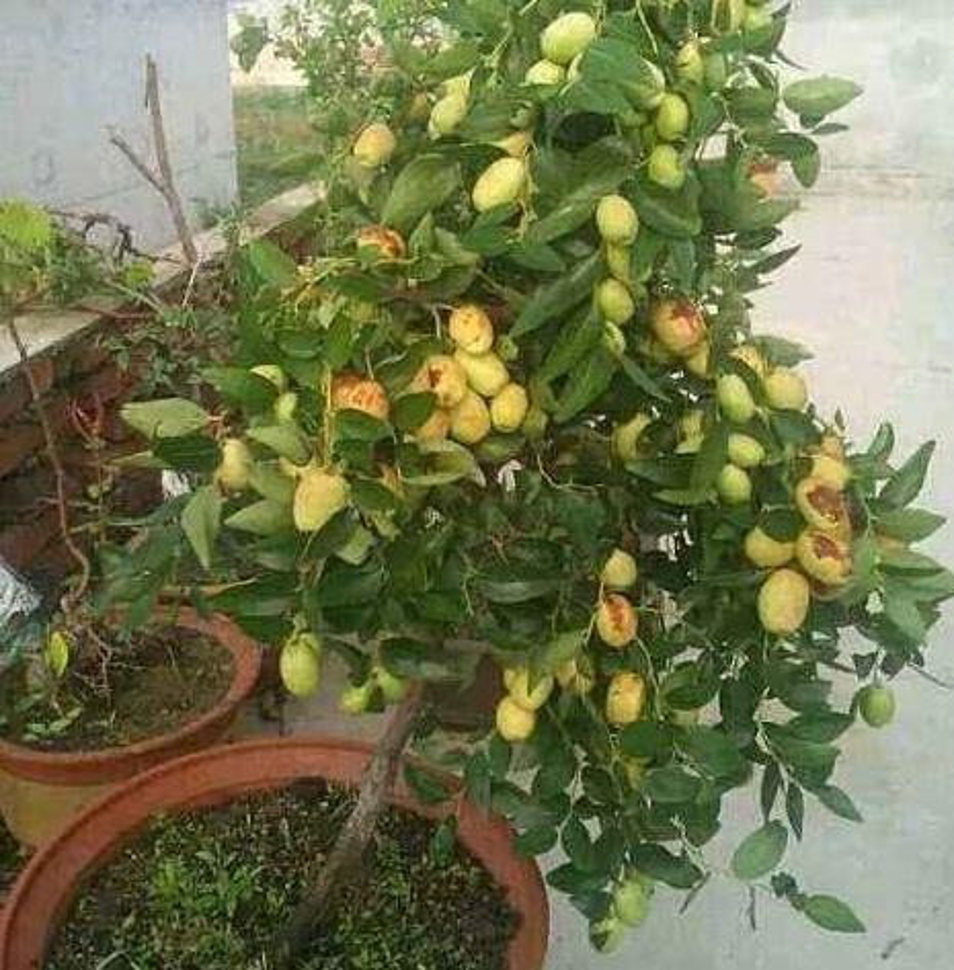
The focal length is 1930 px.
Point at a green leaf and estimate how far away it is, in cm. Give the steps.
Pixel: (165, 417)
Opposite edges: (120, 413), (208, 419)
Span in pixels = √((208 − 120)² + (419 − 413)²) = 88 px
Physical span ≈ 5.8 cm
Distance from the camera = focal length × physical span / span in pixels = 1930 × 5.8 / 88 = 127.2 cm
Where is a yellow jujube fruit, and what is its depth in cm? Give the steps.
Pixel: (784, 601)
Opposite edges: (778, 634), (790, 571)
Span in pixels = √((790 − 778)² + (634 − 571)²) = 64 px
Physical span ≈ 4.2 cm
Distance from the camera = focal length × physical span / span in pixels = 1930 × 4.2 / 64 = 126.7 cm
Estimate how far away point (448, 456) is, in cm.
121.3
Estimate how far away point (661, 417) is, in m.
1.322
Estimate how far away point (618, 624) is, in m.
1.314
